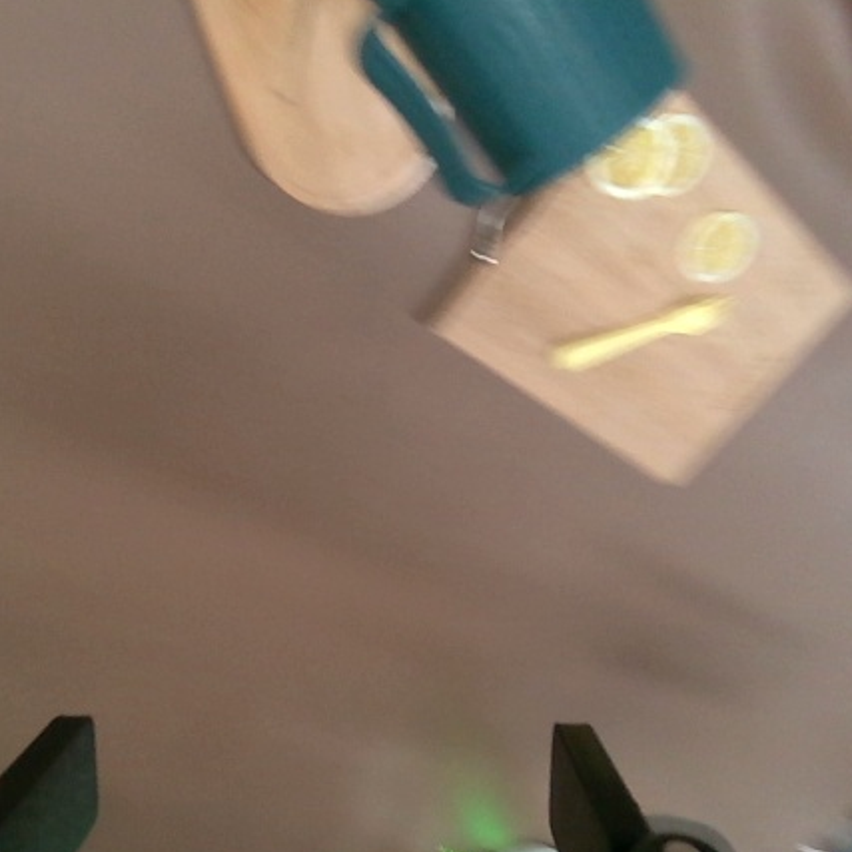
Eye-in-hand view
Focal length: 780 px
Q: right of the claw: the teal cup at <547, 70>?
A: Yes.
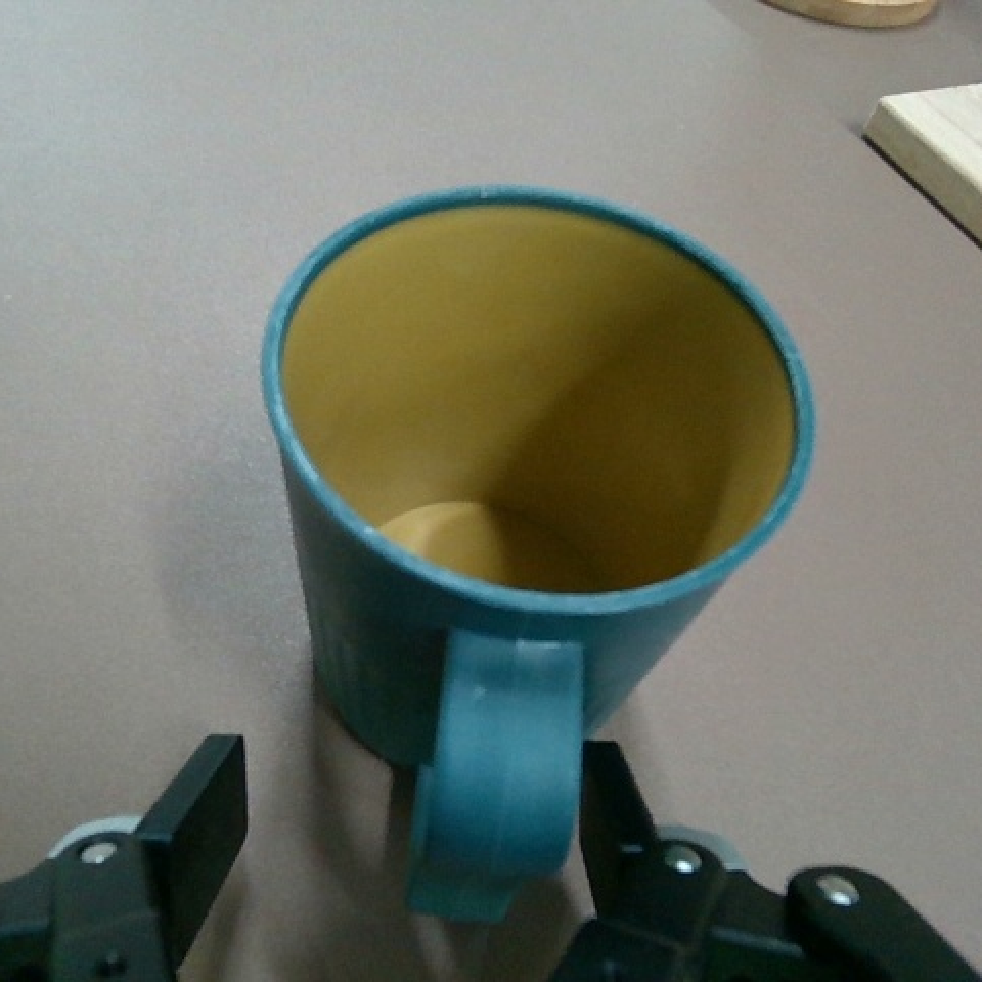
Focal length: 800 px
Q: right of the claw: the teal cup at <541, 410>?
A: Yes.
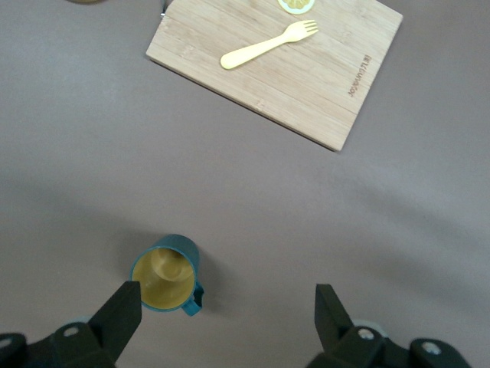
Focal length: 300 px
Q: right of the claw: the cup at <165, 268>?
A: No.
